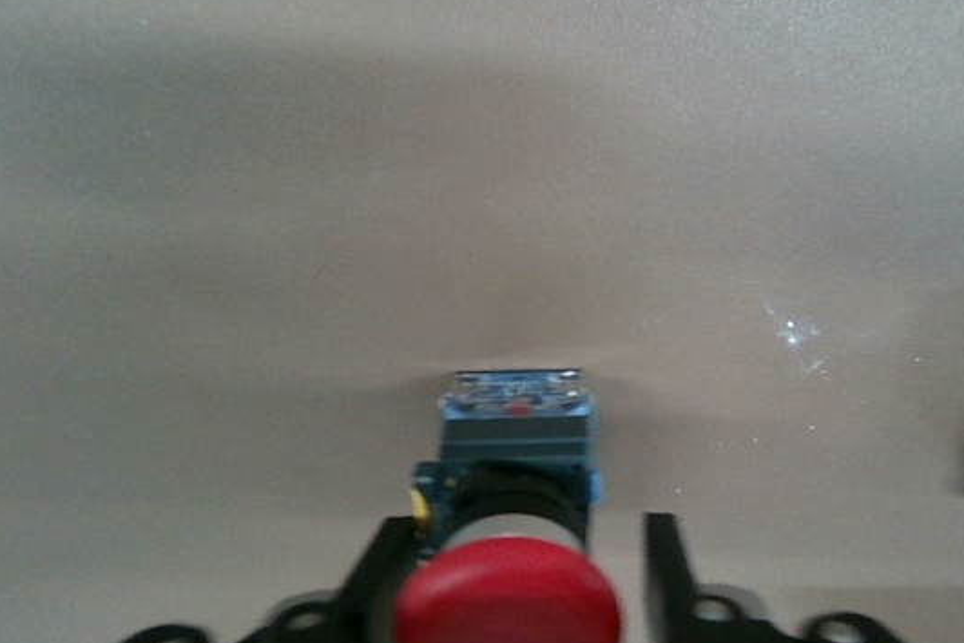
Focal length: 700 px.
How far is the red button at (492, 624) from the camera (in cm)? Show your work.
Actual size ≈ 3.8 cm
Edges: (395, 624), (620, 624)
Size in pixels = 620 − 395 = 225 px
Distance from the camera = focal length × actual size ÷ size in pixels = 700 × 3.8 ÷ 225 = 11.8 cm
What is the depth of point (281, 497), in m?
0.19
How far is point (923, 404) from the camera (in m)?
0.19
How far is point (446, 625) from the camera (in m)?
0.12
